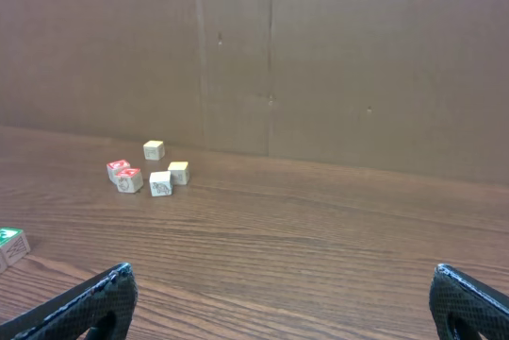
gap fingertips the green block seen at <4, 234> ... 0.410 metres
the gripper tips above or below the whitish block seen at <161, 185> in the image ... Below
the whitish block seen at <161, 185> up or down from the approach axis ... Down
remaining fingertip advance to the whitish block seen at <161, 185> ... 0.356 metres
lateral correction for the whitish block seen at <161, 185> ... Left
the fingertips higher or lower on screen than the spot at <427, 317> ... Higher
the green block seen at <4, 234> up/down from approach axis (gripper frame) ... Down 0.143 metres
